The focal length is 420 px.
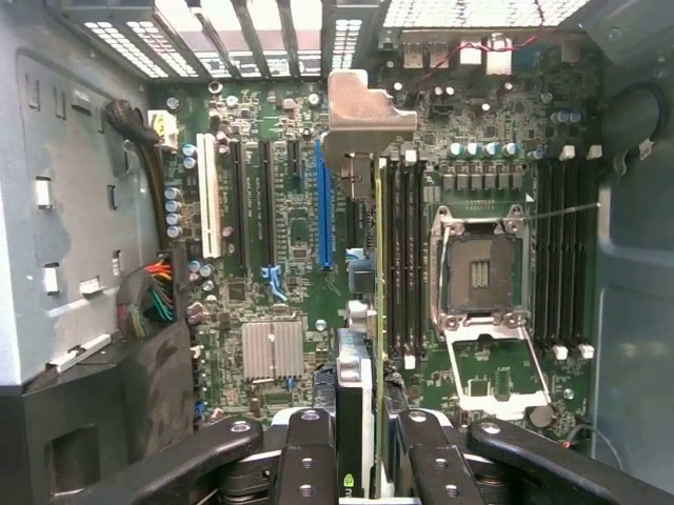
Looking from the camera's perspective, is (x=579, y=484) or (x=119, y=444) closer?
(x=579, y=484)

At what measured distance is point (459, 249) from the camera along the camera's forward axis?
12.11 inches

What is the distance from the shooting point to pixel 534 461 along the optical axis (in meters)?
0.09

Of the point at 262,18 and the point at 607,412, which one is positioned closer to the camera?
the point at 262,18

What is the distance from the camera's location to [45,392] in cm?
16.7

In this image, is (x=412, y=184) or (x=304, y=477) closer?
(x=304, y=477)

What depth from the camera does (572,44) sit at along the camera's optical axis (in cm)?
27.5

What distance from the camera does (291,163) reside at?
0.29 metres

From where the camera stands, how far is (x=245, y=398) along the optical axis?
0.32 metres

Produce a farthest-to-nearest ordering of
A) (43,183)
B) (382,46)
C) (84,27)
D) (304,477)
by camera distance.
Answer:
1. (382,46)
2. (84,27)
3. (43,183)
4. (304,477)

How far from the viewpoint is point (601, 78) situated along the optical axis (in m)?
0.30

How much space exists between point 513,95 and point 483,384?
0.22 meters

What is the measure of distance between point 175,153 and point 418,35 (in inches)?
7.22

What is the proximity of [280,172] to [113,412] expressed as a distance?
18.3cm

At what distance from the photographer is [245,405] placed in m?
0.32

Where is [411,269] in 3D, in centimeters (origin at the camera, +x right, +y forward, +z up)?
(5.6, 30.8, -0.9)

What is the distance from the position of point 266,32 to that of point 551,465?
0.22m

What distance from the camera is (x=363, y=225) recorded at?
0.30m

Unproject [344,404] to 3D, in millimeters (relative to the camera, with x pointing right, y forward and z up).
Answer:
(3, 124, -44)

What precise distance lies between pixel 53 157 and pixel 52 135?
0.01 m

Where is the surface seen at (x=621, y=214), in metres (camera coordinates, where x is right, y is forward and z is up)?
(0.203, 0.292, 0.031)

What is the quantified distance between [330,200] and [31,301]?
7.41 inches

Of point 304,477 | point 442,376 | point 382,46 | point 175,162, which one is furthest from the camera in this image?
point 442,376
